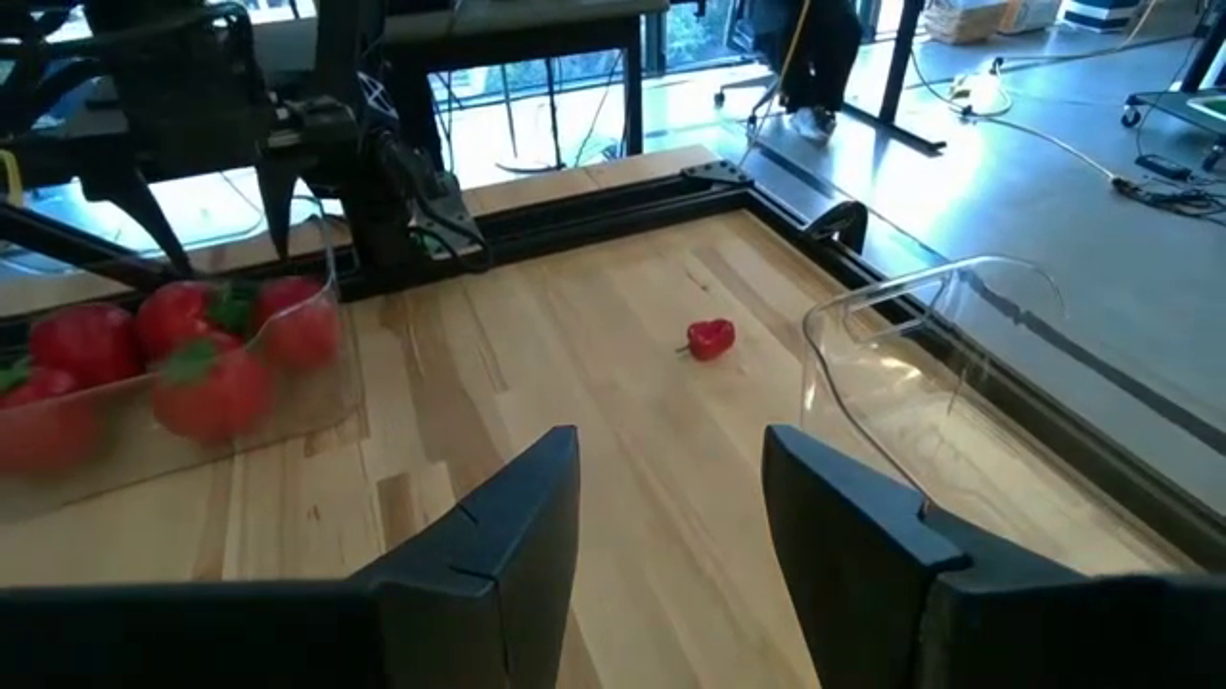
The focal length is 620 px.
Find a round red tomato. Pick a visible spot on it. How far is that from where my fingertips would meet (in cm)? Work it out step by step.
Where the fingertips would meet: pixel (684, 452), depth ≈ 10.9 cm
Round red tomato: pixel (194, 309), depth ≈ 43.6 cm
Ahead = object depth - fingertip depth = 43.6 - 10.9 = 32.7 cm
Right of the fingertips ≈ -31.5 cm
Down from the fingertips ≈ -4.6 cm
Straight-line distance = sqrt(ahead^2 + right^2 + down^2) = sqrt(32.7^2 + (-31.5)^2 + (-4.6)^2) = 45.6 cm
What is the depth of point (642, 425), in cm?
42.8
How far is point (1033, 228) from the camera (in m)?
2.352
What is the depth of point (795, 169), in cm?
273.2
